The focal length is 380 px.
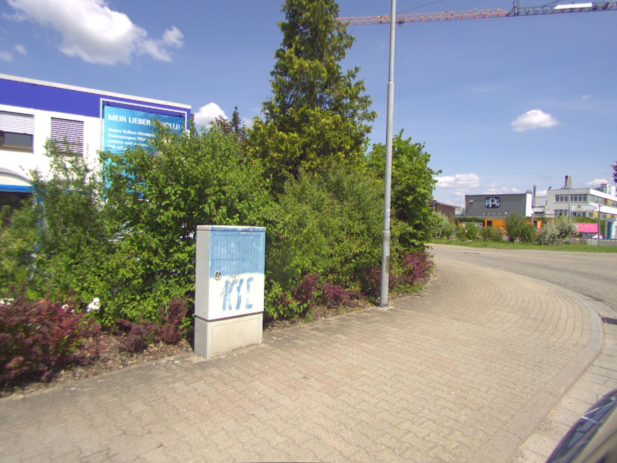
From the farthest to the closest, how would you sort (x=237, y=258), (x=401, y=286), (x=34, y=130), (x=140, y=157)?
(x=34, y=130) > (x=401, y=286) > (x=140, y=157) > (x=237, y=258)

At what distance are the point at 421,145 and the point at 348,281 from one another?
16.4ft

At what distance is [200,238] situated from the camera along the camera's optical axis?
416 centimetres

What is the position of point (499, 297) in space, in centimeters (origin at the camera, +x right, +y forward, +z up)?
(372, 772, -124)

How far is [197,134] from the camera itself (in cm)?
508

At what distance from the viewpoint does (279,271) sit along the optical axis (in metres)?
6.06

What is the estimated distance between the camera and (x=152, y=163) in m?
5.63

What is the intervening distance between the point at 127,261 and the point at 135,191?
94 cm

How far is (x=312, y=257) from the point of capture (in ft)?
20.7

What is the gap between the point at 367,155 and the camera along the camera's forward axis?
11.0 meters

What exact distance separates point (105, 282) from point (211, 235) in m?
2.58

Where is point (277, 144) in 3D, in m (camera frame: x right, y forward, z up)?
(-0.77, 9.20, 2.03)

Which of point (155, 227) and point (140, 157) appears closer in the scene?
point (140, 157)

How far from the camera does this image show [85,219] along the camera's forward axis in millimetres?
5873

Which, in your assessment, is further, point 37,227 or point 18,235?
point 37,227

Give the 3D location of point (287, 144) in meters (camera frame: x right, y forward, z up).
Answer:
(-0.51, 8.94, 1.97)

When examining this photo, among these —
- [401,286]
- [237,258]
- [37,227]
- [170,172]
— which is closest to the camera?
[237,258]

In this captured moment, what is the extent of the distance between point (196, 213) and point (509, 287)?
7218 mm

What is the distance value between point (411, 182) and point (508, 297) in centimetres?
321

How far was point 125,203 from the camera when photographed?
18.0 feet

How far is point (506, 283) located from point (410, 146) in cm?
420

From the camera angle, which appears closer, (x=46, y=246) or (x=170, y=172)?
(x=170, y=172)

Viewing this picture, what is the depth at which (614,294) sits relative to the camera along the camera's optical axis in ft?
28.6
